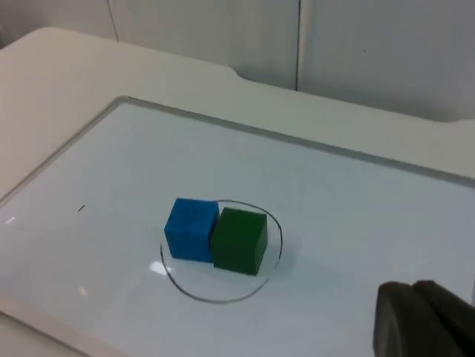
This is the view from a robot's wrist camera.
Prompt: Ignore everything else; how wide is the blue cube?
Response: 0.051 m

Prompt: Guess how far the blue cube is from the lens.
Response: 0.470 m

